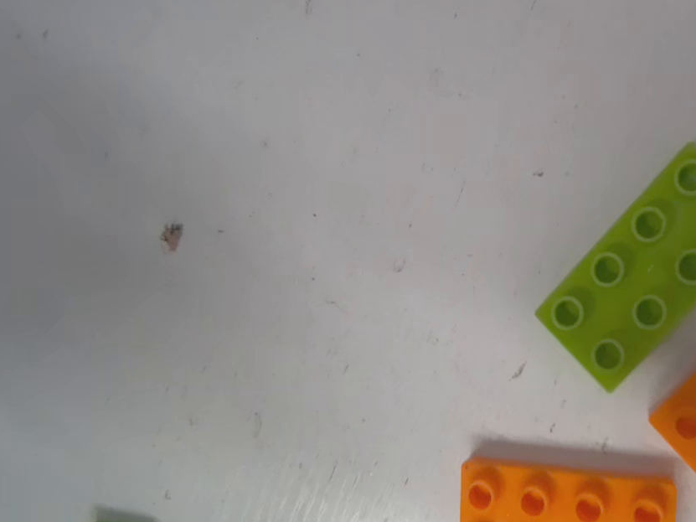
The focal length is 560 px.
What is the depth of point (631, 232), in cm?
15.6
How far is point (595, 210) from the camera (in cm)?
17.1
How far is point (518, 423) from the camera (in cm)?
17.6
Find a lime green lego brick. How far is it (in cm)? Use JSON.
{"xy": [694, 224], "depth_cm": 15.4}
